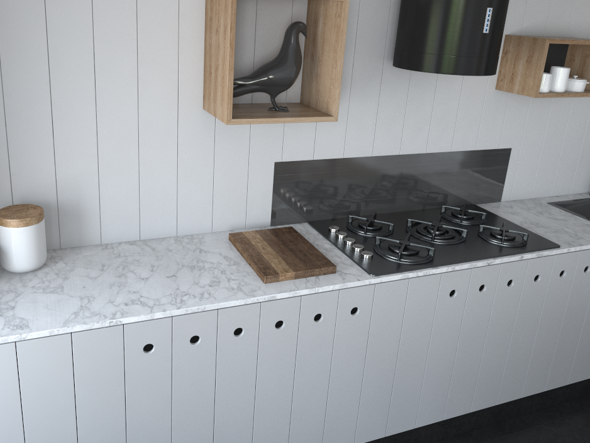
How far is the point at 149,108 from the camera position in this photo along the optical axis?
206 cm

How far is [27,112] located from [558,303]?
7.81 feet

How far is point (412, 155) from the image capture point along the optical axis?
268cm

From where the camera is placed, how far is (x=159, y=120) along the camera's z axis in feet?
6.88

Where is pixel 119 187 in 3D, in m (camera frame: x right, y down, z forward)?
(-0.68, -0.13, 2.13)

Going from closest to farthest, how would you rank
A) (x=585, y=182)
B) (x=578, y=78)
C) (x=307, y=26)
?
1. (x=307, y=26)
2. (x=578, y=78)
3. (x=585, y=182)

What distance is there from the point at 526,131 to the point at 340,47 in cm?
143

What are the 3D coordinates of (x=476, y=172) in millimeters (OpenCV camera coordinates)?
(930, -256, 2897)

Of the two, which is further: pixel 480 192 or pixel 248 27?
pixel 480 192

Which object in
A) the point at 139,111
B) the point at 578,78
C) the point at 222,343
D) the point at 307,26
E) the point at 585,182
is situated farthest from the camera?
the point at 585,182

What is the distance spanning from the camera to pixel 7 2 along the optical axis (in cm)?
174

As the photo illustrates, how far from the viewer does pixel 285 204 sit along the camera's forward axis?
248 cm

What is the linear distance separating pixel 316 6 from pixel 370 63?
0.41 m

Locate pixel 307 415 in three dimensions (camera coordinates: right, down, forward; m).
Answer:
(0.05, 0.75, 2.20)

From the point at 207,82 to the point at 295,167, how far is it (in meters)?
0.57

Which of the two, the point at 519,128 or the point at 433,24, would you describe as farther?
the point at 519,128

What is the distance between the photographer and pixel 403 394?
7.86ft

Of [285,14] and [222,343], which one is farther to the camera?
[285,14]

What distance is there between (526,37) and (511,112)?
1.38 feet

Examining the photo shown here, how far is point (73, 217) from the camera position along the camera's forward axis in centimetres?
210

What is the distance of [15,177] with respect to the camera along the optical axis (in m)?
1.95

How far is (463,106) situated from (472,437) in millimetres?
1543

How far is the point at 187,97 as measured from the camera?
2.11 metres
